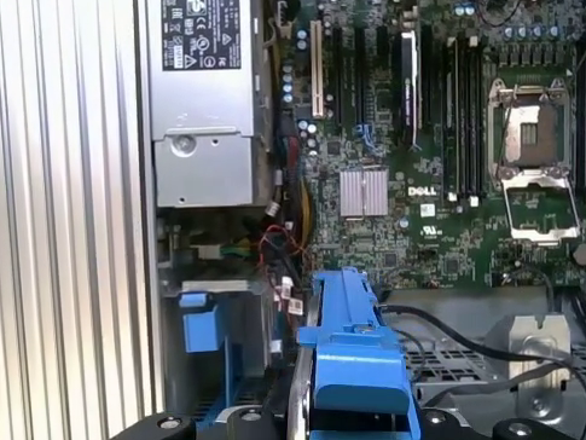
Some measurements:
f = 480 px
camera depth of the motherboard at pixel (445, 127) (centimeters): 44.5
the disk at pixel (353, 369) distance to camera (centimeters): 10.1
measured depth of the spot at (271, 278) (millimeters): 384
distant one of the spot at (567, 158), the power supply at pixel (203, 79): spot at (567, 158)
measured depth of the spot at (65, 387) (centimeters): 49.3
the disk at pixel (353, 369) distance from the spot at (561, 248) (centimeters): 42.9
